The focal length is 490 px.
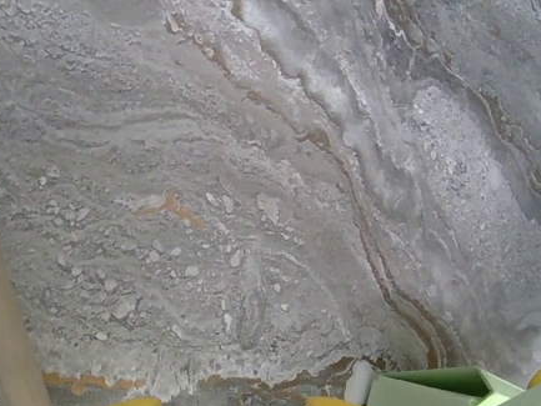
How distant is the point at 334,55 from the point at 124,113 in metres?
0.088

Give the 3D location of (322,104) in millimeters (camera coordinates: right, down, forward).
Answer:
(18, -35, 181)

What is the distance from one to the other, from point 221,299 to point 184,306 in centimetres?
1.3

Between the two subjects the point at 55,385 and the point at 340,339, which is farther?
the point at 340,339

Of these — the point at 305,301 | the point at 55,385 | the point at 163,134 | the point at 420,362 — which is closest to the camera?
the point at 55,385

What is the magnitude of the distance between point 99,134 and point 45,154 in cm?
1.5

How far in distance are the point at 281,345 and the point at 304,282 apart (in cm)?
2.2

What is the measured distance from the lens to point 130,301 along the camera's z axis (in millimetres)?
128

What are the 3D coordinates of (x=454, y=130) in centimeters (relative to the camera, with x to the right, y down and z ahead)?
(8.1, -3.2, 22.9)

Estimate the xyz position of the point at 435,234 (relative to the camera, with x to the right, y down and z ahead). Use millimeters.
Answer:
(69, 13, 213)

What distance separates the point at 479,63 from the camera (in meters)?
0.248

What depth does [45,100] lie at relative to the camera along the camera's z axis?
0.121m

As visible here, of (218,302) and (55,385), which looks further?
(218,302)

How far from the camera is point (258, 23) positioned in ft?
0.547

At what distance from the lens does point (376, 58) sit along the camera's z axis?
7.94 inches

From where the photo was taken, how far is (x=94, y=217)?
0.410ft

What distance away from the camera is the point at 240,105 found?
0.519 feet

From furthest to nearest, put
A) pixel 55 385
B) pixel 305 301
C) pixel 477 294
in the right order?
pixel 477 294, pixel 305 301, pixel 55 385

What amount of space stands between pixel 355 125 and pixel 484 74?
0.098 m

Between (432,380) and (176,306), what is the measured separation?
0.297 ft

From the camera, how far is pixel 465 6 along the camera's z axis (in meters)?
0.245

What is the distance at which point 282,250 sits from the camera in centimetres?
16.2
